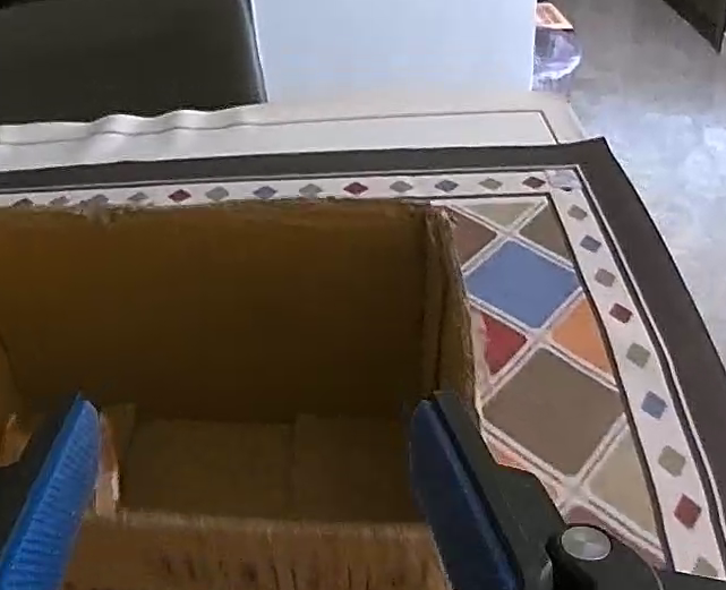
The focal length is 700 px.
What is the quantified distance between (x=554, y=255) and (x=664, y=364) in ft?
0.388

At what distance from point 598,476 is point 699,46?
273.2cm

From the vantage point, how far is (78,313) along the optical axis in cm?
32.0

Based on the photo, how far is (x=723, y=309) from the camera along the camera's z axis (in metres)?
1.481

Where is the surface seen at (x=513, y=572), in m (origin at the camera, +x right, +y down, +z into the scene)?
(0.019, 0.034, 0.081)

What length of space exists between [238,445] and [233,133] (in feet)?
1.170

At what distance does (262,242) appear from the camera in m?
0.289

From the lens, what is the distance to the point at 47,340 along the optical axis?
335 mm

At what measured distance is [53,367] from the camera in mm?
350

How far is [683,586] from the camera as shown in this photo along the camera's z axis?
8.0 cm

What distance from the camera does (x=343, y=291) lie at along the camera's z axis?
30.6 cm

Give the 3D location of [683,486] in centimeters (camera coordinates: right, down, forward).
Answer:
(17.6, 10.6, 34.4)

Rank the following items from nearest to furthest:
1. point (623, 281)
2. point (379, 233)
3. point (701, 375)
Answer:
point (379, 233)
point (701, 375)
point (623, 281)

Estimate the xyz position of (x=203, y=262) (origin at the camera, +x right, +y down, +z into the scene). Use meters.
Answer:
(-0.069, -0.014, 0.296)

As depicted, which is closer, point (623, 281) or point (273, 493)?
point (273, 493)

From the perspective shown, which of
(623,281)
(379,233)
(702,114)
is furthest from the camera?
(702,114)

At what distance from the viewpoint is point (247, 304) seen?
0.312 meters

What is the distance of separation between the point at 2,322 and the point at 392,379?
0.202m

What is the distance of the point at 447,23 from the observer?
1372mm

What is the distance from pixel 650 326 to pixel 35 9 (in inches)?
26.22

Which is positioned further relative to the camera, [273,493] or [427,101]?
[427,101]

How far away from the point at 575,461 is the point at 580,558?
0.302 meters

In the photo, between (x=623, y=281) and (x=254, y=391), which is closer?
(x=254, y=391)
